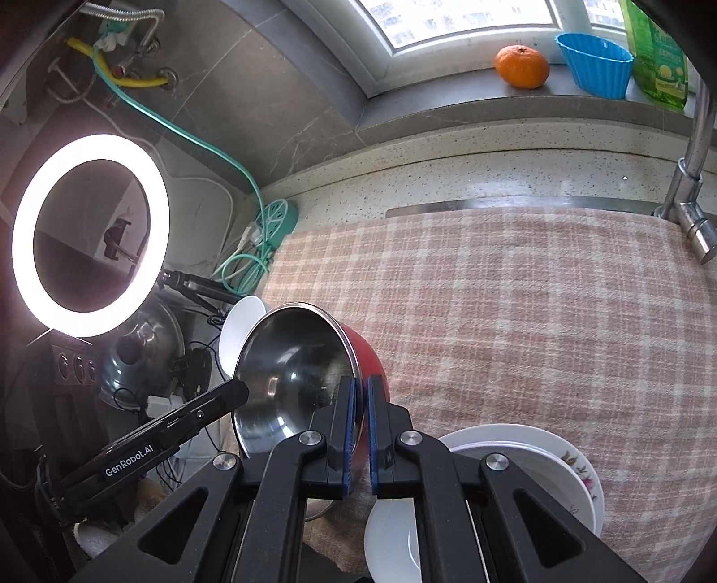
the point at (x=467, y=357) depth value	23.5 centimeters
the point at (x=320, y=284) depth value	36.9 centimeters
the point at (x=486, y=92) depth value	25.8 centimeters
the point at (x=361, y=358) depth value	12.6 centimeters
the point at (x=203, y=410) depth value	14.3 centimeters
